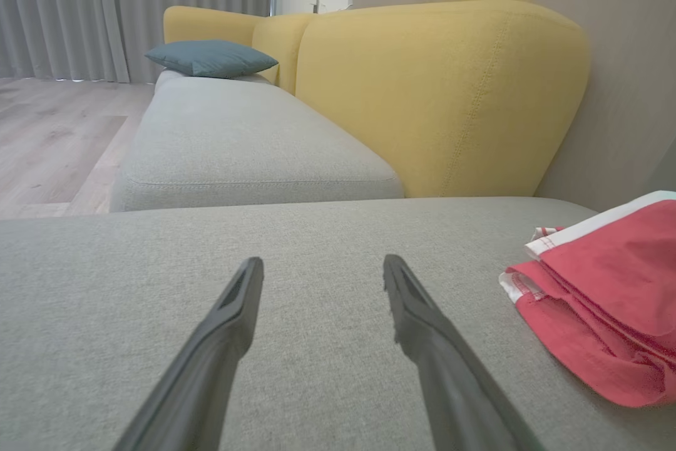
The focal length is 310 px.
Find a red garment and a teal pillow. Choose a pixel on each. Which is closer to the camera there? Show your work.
Red garment: pixel (619, 298), depth ≈ 20.5 cm
Teal pillow: pixel (199, 58), depth ≈ 136.9 cm
Comparison: 20.5 < 136.9
Answer: red garment
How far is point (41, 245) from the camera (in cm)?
26.5
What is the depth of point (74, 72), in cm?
278.3
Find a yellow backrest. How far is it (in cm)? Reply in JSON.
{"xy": [450, 80], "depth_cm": 57.0}
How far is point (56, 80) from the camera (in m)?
2.704
